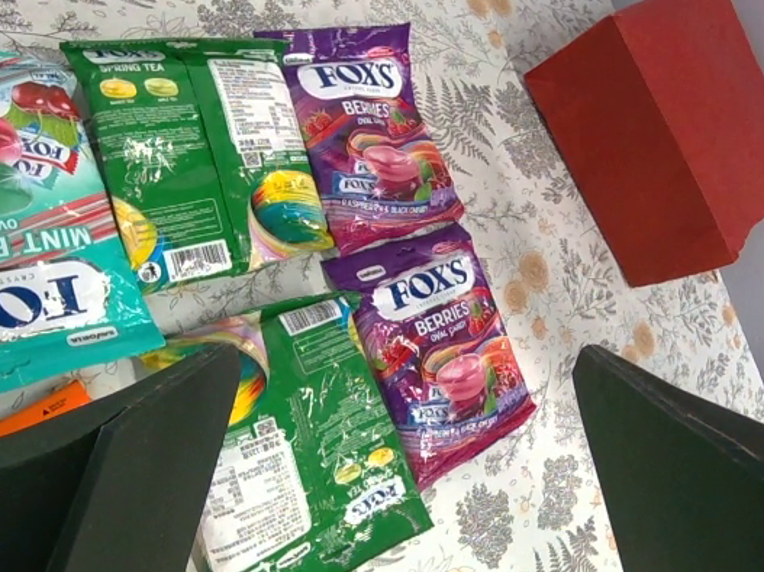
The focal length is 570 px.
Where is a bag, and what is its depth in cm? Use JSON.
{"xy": [661, 131], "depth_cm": 52.4}
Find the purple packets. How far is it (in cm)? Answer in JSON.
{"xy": [444, 348], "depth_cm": 41.8}
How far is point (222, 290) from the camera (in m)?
0.350
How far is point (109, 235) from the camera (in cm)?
29.9
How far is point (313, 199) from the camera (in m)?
0.380
